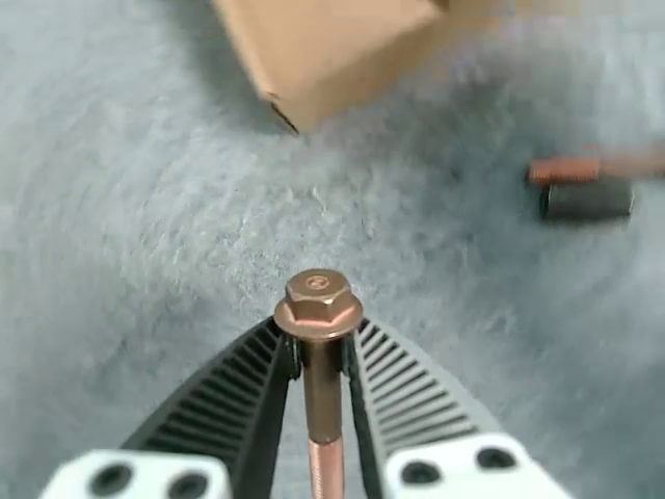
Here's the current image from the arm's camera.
Q1. dist the bolt located at column 318, row 304 to pixel column 83, row 260? Answer in centimetres. Roughly is fine. Return JSON.
A1. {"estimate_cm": 22}

Q2. What is the distance between the camera and the bolt located at column 318, row 304? Answer in centimetres. Roughly is fine. Return JSON.
A2. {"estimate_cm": 11}

Q3. Give an estimate of the distance between pixel column 399, row 224 and pixel column 229, row 178. Answer in centimetres. Roughly is fine. Return JSON.
A3. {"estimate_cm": 10}

